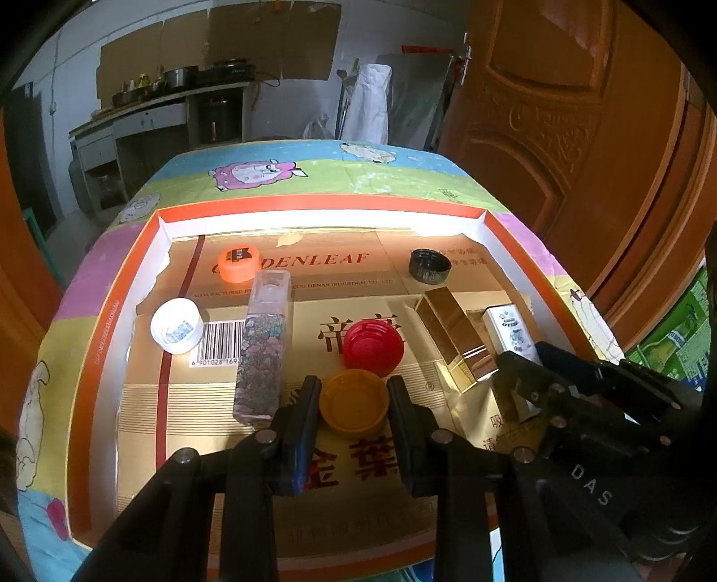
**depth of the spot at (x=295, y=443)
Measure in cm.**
About 7.4 cm.

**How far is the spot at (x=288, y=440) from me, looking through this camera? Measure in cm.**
Looks like 7.5 cm.

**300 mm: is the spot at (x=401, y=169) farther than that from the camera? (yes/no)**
Yes

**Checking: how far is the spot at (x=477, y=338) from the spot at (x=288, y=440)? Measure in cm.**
Just about 11.2 cm.

